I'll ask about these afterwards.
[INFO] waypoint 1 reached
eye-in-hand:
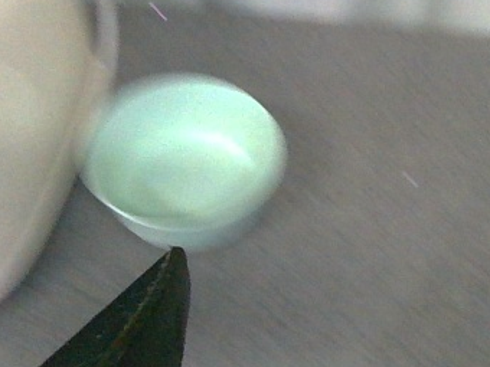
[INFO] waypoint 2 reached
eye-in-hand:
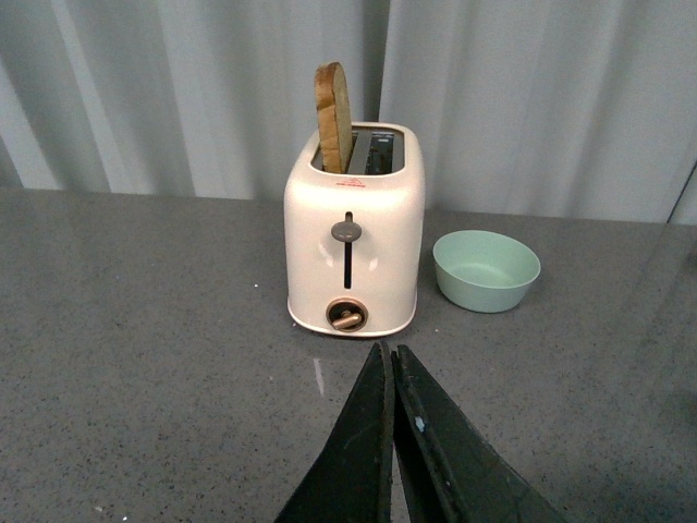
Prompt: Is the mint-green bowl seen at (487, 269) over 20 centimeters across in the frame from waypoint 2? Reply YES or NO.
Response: NO

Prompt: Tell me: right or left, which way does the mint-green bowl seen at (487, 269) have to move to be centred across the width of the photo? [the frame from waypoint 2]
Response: left

